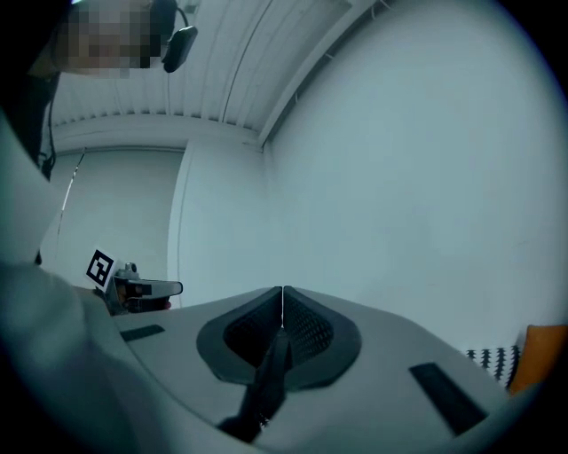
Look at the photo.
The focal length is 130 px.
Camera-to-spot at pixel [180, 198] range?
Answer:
39.2in
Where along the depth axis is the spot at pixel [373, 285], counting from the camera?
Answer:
20.8in
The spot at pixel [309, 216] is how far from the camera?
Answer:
36.7in
